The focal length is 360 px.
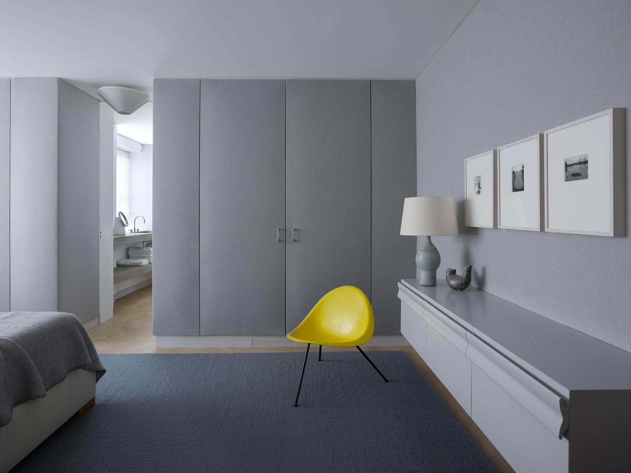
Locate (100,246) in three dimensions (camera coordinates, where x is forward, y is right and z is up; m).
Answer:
(4.27, -2.56, -0.12)

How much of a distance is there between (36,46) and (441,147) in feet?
11.3

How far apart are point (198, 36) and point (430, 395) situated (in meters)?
3.21

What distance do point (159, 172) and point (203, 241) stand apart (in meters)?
0.80

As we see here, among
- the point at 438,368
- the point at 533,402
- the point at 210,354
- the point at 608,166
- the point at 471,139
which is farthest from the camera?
the point at 210,354

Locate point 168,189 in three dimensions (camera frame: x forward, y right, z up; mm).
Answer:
(3543, -1452, 464)

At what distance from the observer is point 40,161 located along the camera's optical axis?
11.6ft

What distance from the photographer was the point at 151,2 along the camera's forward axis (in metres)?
2.39

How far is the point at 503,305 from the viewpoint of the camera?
1.99 metres

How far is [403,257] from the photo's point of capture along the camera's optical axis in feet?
11.9

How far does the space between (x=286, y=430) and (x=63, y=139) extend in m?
3.53

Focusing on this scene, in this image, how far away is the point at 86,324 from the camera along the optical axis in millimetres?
4016

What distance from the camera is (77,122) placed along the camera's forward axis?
3.85 m

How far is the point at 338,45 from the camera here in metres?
2.94

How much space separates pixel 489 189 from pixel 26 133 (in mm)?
4178

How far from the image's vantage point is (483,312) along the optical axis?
182 cm

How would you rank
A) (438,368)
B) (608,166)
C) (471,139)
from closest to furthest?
(608,166), (438,368), (471,139)

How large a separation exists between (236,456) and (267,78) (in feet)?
10.5

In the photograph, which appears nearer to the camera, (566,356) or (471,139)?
(566,356)

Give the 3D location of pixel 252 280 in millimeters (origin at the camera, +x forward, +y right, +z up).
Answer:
(3569, -626, -435)

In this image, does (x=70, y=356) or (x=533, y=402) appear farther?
(x=70, y=356)

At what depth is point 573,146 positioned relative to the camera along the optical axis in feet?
4.98

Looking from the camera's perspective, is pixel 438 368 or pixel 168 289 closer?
pixel 438 368
